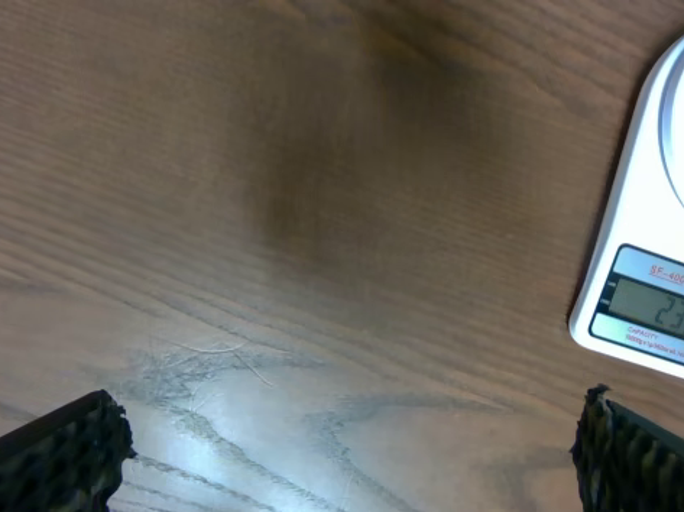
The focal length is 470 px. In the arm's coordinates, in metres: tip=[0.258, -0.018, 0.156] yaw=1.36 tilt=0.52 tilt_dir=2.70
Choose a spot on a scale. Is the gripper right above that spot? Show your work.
Scale: at (677, 159)
Spot straight below the gripper: (313, 335)
Error right in the image ≈ 0.191 m
Error up in the image ≈ 0.097 m
Image right, in the arm's axes = (cos(yaw), sin(yaw)) = (cos(1.36), sin(1.36)) = (0.209, 0.978)
Image up, in the arm's axes = (-sin(yaw), cos(yaw)) = (-0.978, 0.209)
Move = error right × image right + error up × image up = 0.191 × (0.209, 0.978) + 0.097 × (-0.978, 0.209) = (-0.055, 0.207) m
New position = tip + move = (0.258, -0.018) + (-0.055, 0.207) = (0.203, 0.189) m
Distance to move = √((-0.055)² + 0.207²) = 0.214 m
Lined up (within 0.02 m)? 0.214 ≥ 0.02, so no
